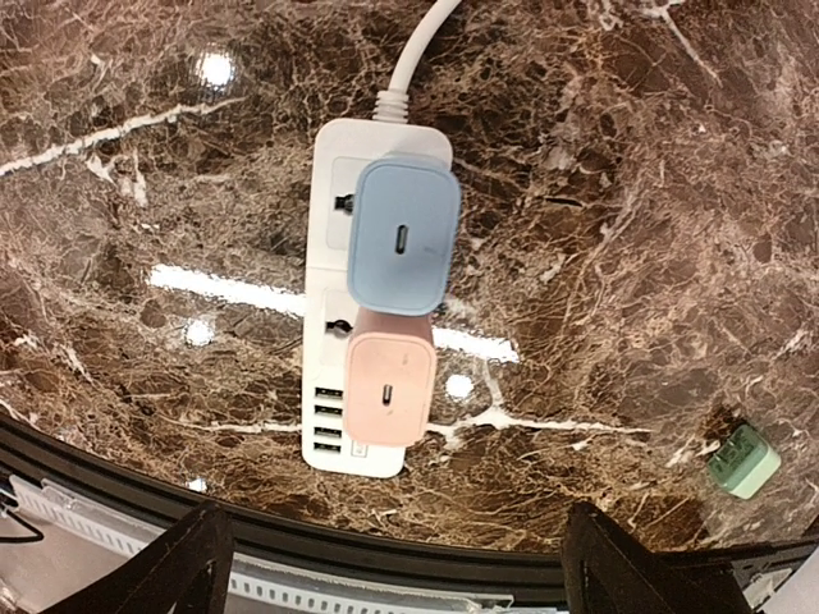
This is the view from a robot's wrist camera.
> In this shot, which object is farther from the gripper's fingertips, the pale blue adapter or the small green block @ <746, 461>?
The small green block.
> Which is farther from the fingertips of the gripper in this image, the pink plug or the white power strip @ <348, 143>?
The white power strip.
